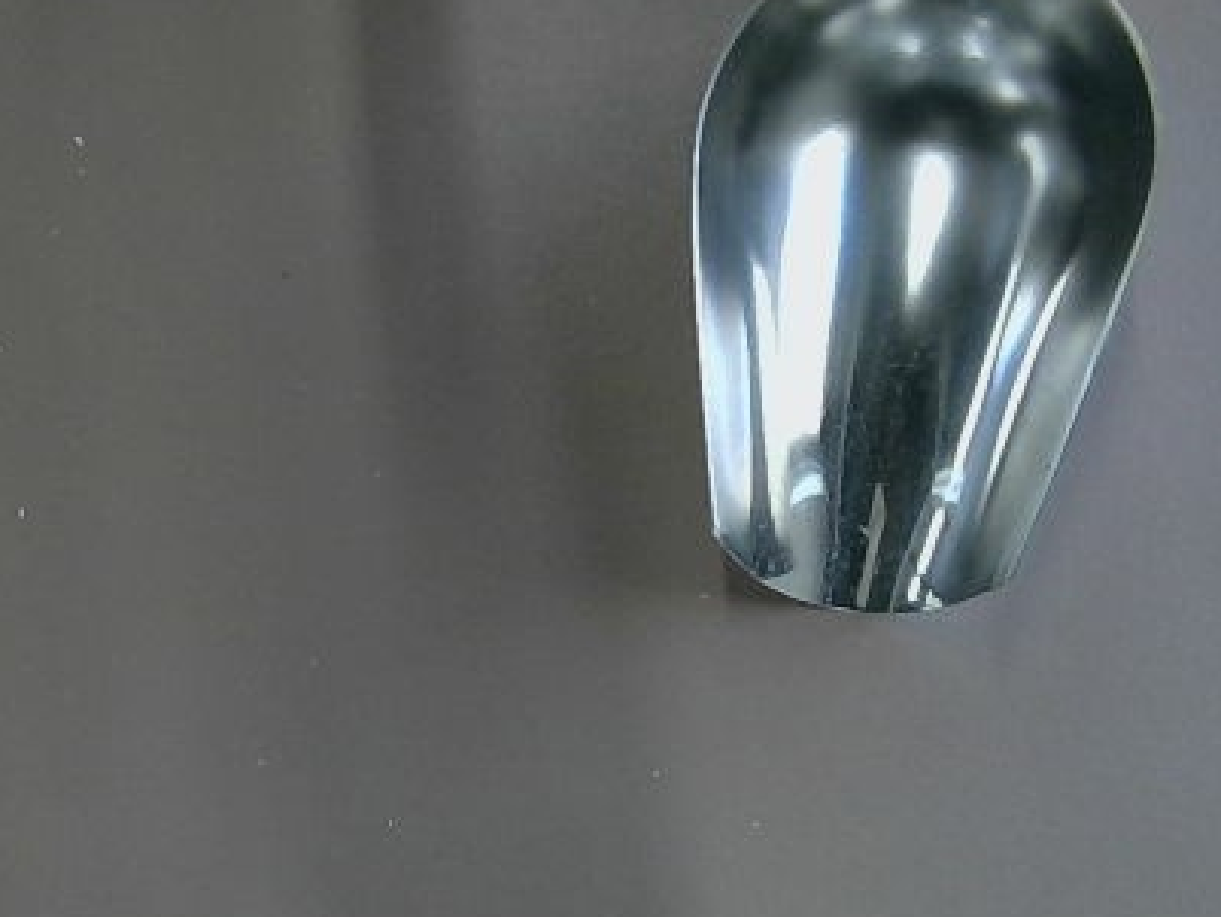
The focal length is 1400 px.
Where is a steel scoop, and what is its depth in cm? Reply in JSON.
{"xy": [927, 119], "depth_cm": 30.8}
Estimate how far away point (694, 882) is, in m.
0.34
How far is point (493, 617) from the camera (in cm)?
34.6
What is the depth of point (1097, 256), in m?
0.30
